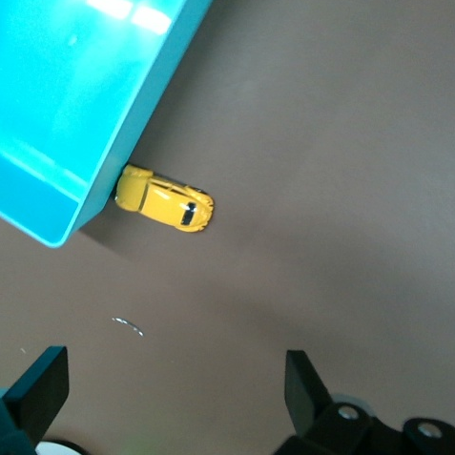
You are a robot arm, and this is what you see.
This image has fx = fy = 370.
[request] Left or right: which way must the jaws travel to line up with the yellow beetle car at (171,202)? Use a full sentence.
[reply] To grasp the yellow beetle car at (171,202), the jaws have to slide left.
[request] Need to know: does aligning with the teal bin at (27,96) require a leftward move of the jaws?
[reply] Yes
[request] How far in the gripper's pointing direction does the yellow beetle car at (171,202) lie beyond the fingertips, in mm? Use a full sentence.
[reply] In the pointing direction, the distance still to close between the jaws and the yellow beetle car at (171,202) is 236 mm.
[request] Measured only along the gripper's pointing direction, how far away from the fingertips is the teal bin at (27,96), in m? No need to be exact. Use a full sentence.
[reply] The teal bin at (27,96) lies ahead of the gripper tips, along the gripper axis, by 0.26 m.
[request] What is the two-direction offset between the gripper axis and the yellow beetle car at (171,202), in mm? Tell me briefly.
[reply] The gripper should go 21 mm left and 71 mm up.
